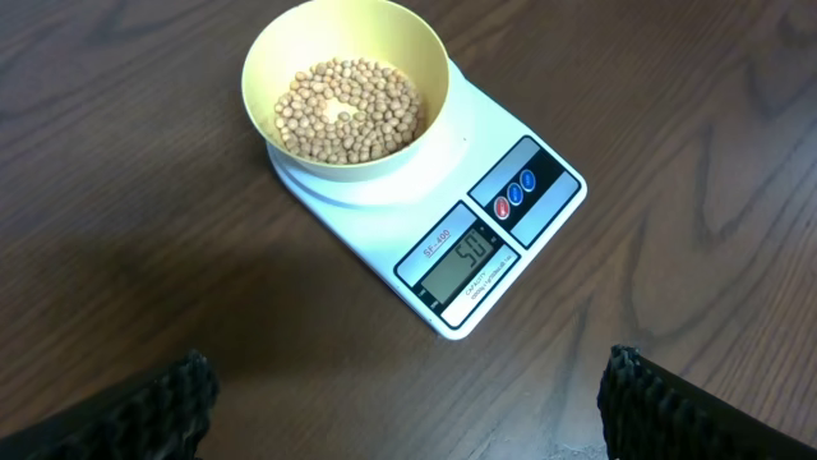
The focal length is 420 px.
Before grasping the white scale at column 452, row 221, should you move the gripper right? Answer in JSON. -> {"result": true}
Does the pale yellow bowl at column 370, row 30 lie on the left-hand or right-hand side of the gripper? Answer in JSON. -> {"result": "left"}
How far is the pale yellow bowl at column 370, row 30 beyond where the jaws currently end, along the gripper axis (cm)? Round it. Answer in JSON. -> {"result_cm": 24}
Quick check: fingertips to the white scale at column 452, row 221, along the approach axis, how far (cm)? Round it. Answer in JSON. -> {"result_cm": 18}
